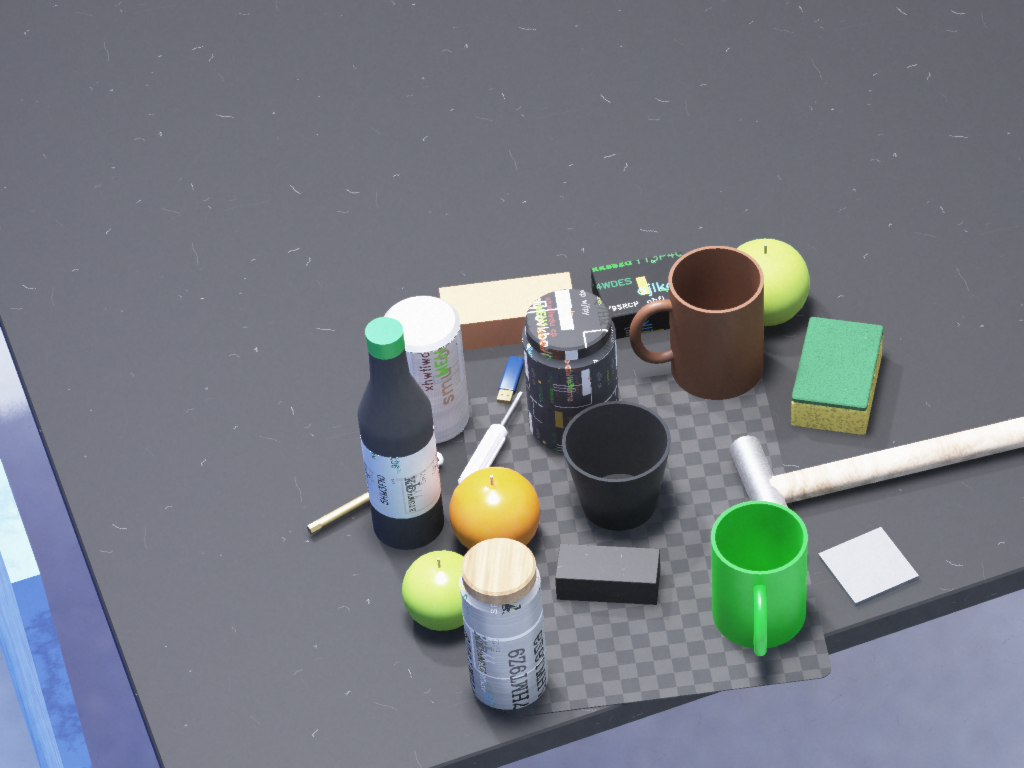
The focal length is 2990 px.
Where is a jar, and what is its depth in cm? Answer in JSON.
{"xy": [503, 623], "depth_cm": 228.0}
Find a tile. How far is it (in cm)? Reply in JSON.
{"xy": [868, 566], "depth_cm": 244.0}
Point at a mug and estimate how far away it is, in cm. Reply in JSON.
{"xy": [711, 323], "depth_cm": 251.3}
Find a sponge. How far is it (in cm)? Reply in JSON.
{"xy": [837, 375], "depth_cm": 254.5}
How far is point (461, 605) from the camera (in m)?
2.390
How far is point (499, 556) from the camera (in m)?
2.284
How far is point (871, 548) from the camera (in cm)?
245.3
